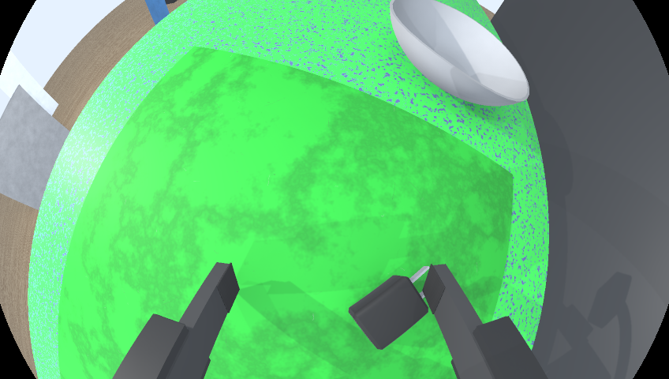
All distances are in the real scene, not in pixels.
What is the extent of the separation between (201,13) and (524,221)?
483mm

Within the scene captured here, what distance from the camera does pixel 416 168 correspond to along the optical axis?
158mm

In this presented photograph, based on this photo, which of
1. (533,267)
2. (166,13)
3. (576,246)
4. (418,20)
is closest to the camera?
(533,267)

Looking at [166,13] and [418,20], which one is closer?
[418,20]

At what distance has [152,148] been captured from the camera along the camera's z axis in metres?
0.136

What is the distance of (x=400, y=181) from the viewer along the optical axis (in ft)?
0.499

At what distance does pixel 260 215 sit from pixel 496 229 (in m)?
0.187

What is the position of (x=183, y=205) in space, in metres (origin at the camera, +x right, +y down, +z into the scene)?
(-0.104, 0.011, 0.127)

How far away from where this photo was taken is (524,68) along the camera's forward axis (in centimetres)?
48.6

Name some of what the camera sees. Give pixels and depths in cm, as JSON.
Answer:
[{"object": "charger", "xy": [390, 309], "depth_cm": 10.4}, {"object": "bowl", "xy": [460, 50], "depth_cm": 21.6}]

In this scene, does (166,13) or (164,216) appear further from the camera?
(166,13)

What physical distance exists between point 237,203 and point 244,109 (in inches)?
3.00

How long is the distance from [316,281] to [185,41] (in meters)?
0.298

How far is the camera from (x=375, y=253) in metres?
0.134

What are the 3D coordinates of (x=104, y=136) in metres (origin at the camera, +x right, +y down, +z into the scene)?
(-0.237, -0.054, 0.132)

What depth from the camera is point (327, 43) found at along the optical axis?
0.641ft

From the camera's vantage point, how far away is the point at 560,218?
306 mm

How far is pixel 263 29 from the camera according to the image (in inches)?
7.70
